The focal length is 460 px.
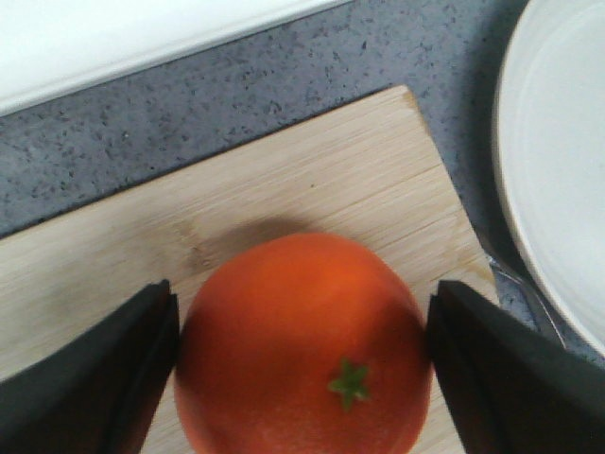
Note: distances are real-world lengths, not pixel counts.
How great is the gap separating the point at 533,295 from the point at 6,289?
0.192 metres

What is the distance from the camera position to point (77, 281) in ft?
0.486

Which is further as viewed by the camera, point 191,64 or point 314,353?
point 191,64

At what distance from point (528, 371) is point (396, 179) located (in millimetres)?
103

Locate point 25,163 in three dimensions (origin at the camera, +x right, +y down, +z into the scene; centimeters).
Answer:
(-9.7, -1.5, 16.3)

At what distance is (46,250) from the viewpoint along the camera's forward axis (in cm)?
14.7

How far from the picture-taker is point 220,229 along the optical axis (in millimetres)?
158

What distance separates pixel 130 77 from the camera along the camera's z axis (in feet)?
0.571

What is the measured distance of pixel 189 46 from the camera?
167 mm

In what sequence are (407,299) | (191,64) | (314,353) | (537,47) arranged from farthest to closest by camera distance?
(537,47)
(191,64)
(407,299)
(314,353)

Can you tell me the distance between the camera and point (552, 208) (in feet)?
0.652

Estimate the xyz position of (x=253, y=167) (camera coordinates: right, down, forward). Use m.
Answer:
(-0.017, -0.013, 0.162)

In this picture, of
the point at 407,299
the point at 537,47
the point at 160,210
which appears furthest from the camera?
the point at 537,47

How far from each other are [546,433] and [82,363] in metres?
0.073

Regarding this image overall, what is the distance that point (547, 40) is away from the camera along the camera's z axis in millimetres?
201

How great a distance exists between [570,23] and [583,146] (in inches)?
2.14

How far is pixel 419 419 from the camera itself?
0.353 ft

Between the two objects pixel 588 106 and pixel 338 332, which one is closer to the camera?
pixel 338 332

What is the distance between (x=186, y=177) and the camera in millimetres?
157

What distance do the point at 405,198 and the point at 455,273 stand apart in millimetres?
33

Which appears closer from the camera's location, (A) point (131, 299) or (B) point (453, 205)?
(A) point (131, 299)

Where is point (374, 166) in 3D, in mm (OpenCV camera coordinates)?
(26, -14, 170)

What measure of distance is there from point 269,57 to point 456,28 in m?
0.083
